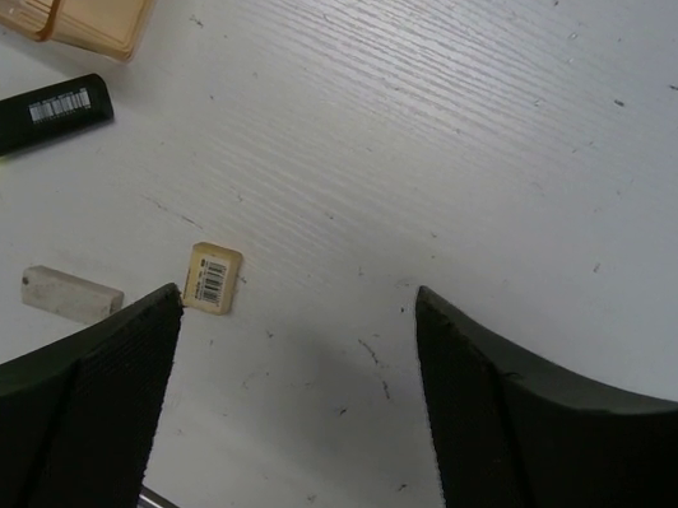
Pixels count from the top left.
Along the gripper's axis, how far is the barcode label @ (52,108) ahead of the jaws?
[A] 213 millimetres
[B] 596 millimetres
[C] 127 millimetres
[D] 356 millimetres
C
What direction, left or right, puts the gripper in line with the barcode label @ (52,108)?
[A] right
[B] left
B
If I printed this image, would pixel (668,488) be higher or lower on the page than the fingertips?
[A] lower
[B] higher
A
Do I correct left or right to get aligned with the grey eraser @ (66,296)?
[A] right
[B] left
B
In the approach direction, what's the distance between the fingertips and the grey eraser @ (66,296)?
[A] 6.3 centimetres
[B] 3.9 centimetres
A
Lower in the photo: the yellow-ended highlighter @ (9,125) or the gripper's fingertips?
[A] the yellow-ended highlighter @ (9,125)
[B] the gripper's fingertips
B
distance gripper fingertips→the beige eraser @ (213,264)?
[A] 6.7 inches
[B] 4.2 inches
B
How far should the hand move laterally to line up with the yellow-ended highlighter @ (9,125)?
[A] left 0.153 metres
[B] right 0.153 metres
A
